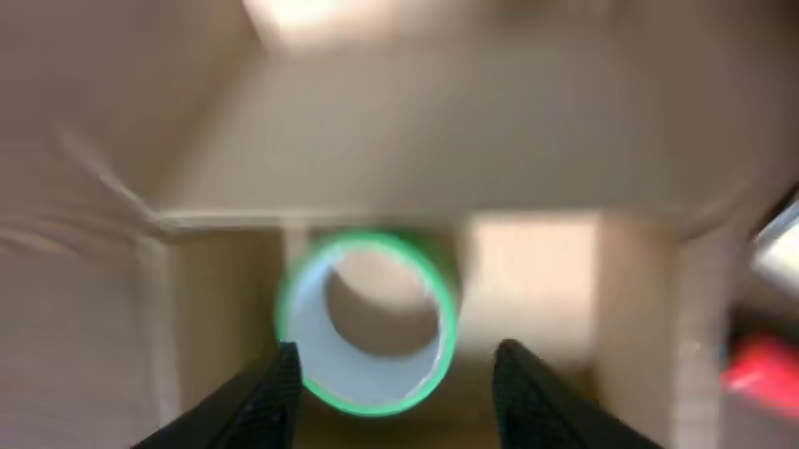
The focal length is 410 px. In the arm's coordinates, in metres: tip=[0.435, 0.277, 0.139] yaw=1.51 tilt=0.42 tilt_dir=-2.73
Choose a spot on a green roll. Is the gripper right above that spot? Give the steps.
Green roll: pixel (368, 324)
Where the gripper would land: (438, 285)
Offset right in the image ≈ -0.047 m
Offset up in the image ≈ -0.037 m
Image right, in the arm's axes = (cos(yaw), sin(yaw)) = (cos(1.51), sin(1.51)) = (0.061, 0.998)
Image up, in the arm's axes = (-sin(yaw), cos(yaw)) = (-0.998, 0.061)
Move = offset right × image right + offset up × image up = -0.047 × (0.061, 0.998) + (-0.037) × (-0.998, 0.061) = (0.034, -0.049) m
New position = tip + move = (0.435, 0.277) + (0.034, -0.049) = (0.469, 0.228) m
Length of the move = √(0.034² + (-0.049)²) = 0.060 m
Lined up (within 0.02 m)? 0.060 ≥ 0.02, so no
